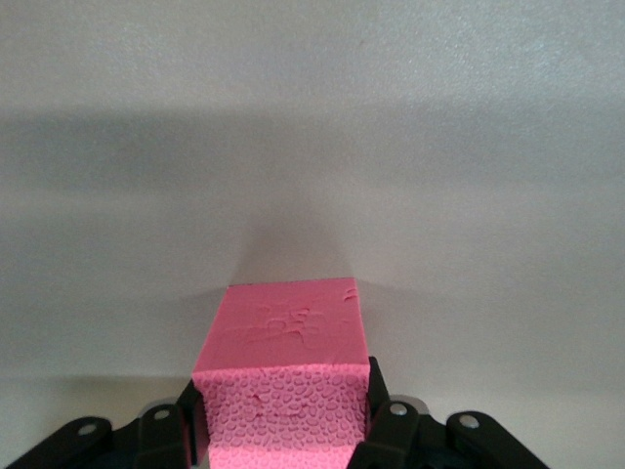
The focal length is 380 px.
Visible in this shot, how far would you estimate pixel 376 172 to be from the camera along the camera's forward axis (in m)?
0.157

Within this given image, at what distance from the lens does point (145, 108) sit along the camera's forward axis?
14.9 cm

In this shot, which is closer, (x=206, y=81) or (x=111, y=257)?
(x=206, y=81)

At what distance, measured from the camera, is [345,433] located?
4.97 inches

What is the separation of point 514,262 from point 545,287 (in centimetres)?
2.1

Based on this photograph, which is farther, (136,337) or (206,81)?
(136,337)

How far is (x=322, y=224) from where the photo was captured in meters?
0.165

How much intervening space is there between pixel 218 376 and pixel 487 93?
0.144 meters

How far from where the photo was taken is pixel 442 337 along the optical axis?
0.606ft

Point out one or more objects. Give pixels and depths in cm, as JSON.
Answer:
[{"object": "deep-pink matte foam cube", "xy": [284, 392], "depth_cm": 12.3}]

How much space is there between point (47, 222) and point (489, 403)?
234 mm

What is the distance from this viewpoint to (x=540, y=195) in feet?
0.525

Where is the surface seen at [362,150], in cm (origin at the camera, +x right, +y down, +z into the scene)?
(2.0, -3.5, 15.4)

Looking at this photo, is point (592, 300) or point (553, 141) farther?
point (592, 300)

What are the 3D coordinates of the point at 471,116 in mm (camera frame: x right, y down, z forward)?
(62, -47, 149)

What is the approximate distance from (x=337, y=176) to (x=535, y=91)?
3.30 inches

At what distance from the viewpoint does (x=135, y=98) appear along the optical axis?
5.83 inches

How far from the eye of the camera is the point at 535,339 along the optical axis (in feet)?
0.607
